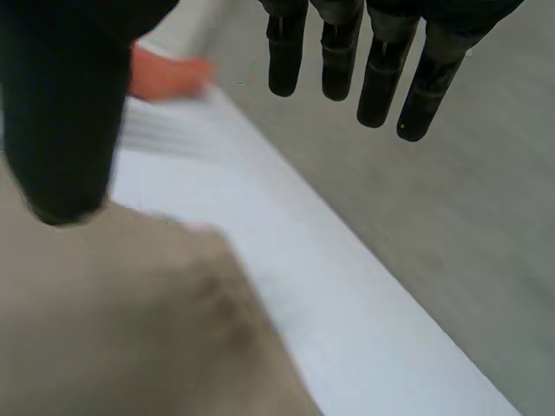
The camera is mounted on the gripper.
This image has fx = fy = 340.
How far is pixel [239, 174] from where the picture was taken (m)?
0.533 m.

Kindly provide the distance between pixel [203, 229] and pixel [460, 243]. Answer in m.
0.449 m.

So how far is pixel [34, 371] from pixel [501, 290] (m)?
0.616 m.

